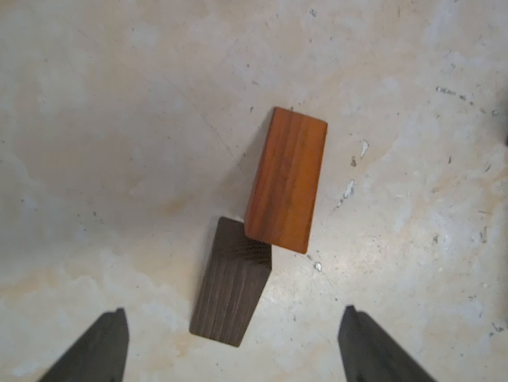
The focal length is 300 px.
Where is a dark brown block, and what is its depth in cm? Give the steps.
Pixel: (231, 285)
Opposite edges: (204, 274), (262, 291)
Size in the image = sqrt((262 - 204)^2 + (291 - 274)^2) = 60 px
Physical size ≈ 2.9 cm
Depth = focal length * physical size / size in the image = 300 * 2.9 / 60 = 14.5 cm
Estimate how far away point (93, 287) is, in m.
0.164
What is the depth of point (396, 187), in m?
0.158
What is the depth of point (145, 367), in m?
0.166
